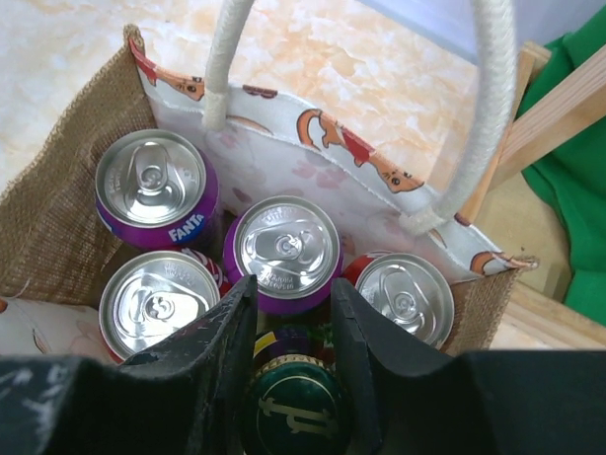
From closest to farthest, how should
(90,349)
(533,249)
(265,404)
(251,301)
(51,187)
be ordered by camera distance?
(265,404)
(251,301)
(51,187)
(90,349)
(533,249)

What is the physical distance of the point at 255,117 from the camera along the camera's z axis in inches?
7.50

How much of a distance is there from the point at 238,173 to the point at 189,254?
0.07 metres

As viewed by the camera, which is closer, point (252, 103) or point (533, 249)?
point (252, 103)

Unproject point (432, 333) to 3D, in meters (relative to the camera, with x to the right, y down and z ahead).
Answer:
(0.064, 0.052, 0.190)

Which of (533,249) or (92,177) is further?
(533,249)

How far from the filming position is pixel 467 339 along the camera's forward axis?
0.17 m

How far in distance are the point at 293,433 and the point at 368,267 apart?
11.7 cm

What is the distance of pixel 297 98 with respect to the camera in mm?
177

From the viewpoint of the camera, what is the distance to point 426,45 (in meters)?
0.40

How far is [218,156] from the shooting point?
224 millimetres

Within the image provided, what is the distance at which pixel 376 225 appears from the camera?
0.21 m

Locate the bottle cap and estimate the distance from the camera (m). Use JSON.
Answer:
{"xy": [288, 414], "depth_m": 0.090}

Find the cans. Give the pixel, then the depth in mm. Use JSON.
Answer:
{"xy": [151, 177], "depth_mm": 193}

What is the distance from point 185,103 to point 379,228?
0.12m

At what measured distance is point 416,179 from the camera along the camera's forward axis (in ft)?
0.57

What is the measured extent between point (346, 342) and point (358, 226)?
0.413 feet

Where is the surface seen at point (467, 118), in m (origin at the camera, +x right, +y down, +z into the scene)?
(0.161, -0.106, 0.376)

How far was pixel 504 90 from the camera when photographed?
0.345ft

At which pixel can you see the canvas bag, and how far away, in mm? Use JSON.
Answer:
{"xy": [49, 222], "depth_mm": 173}
